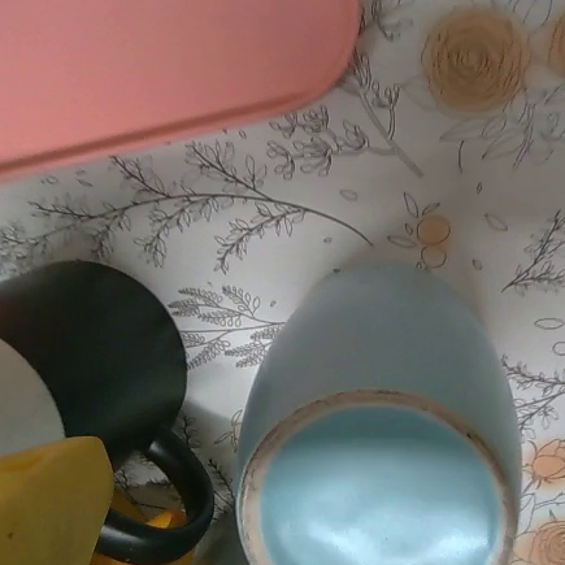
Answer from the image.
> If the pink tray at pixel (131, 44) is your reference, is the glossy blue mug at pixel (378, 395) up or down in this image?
Down
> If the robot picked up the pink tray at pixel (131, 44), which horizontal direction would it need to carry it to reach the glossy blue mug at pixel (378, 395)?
Right
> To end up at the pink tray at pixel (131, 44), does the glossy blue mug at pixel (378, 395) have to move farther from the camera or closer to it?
Farther
